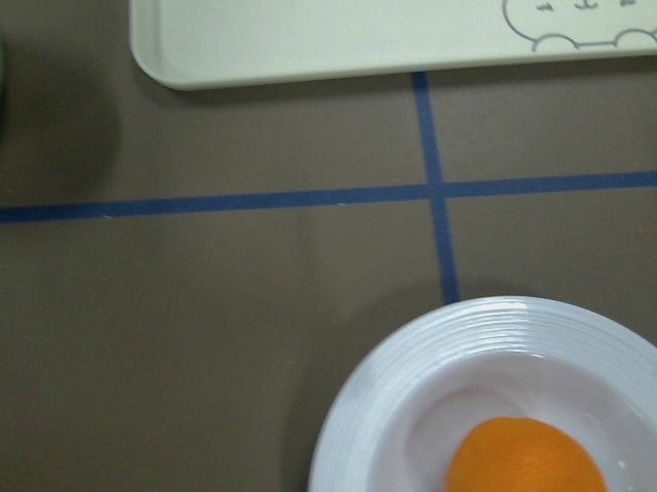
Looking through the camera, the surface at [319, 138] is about 12.4 inches away.
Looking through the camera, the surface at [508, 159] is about 12.2 inches away.
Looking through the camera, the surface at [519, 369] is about 10.2 inches away.
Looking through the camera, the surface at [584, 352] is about 9.9 inches away.
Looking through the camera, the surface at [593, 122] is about 12.4 inches away.
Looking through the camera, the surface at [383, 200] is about 12.1 inches away.
